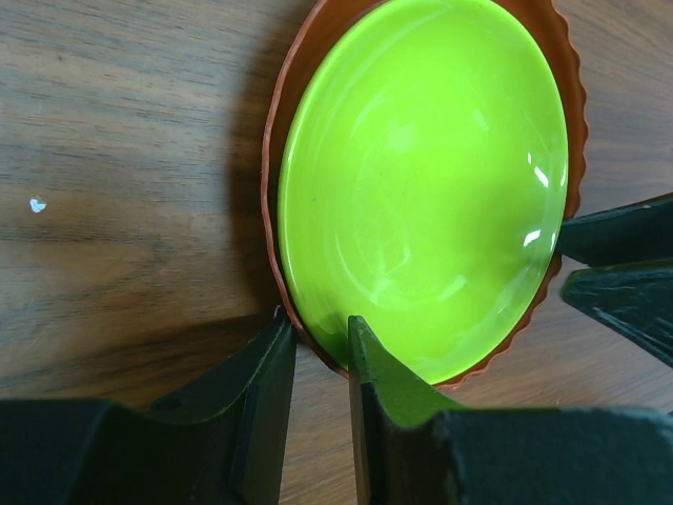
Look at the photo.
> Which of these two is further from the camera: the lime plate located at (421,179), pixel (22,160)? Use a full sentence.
Ranking the lime plate located at (421,179) and pixel (22,160) by depth, the farther comes out as the lime plate located at (421,179).
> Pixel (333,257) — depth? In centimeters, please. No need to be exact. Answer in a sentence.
The distance from the camera to pixel (333,257) comes out to 14 cm.
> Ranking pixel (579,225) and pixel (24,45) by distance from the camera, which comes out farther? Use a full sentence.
Given pixel (579,225) and pixel (24,45), the farther one from the lens is pixel (579,225).
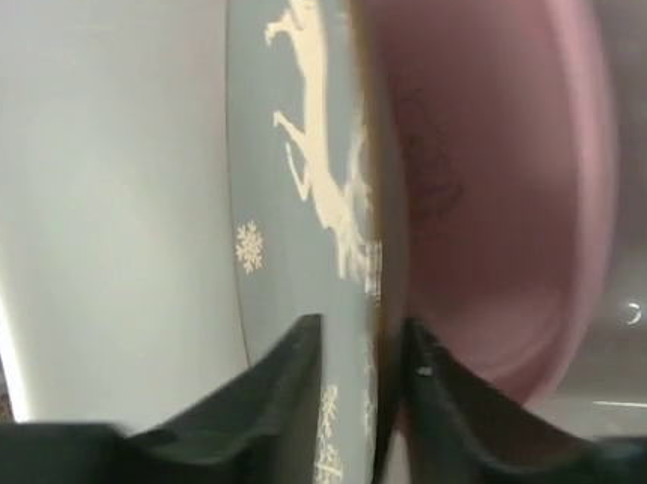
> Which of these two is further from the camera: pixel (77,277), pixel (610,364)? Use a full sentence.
Ranking pixel (77,277) and pixel (610,364) by depth, the farther comes out as pixel (77,277).
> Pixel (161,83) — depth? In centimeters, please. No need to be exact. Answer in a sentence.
The distance from the camera to pixel (161,83) comes out to 27 cm.
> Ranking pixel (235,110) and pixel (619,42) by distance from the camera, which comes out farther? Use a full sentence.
Given pixel (235,110) and pixel (619,42), the farther one from the lens is pixel (235,110).
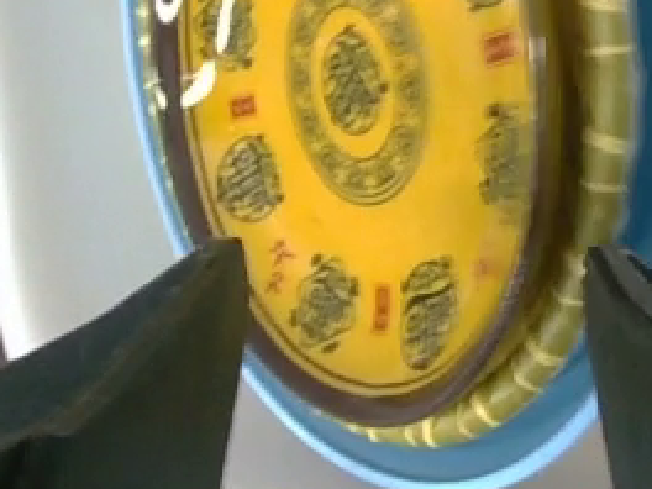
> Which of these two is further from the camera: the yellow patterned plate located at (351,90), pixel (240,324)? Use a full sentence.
Ranking the yellow patterned plate located at (351,90) and pixel (240,324) by depth, the farther comes out as the yellow patterned plate located at (351,90).
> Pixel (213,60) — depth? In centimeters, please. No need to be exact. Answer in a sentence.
The distance from the camera to pixel (213,60) comes out to 26 cm.
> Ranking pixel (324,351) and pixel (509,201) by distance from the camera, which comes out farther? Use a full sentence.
Given pixel (324,351) and pixel (509,201), the farther one from the lens is pixel (324,351).
